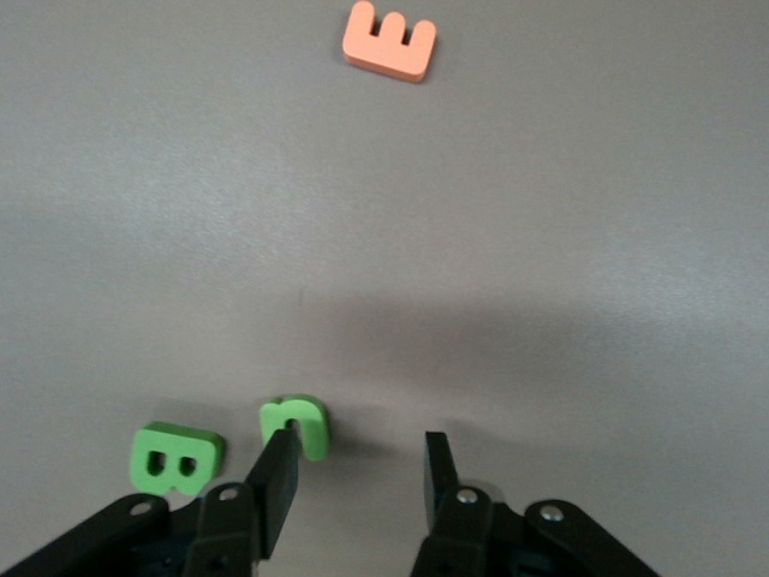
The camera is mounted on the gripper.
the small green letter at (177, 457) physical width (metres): 0.032
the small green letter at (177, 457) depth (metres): 0.174
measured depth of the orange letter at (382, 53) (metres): 0.168
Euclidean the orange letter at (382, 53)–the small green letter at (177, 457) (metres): 0.167
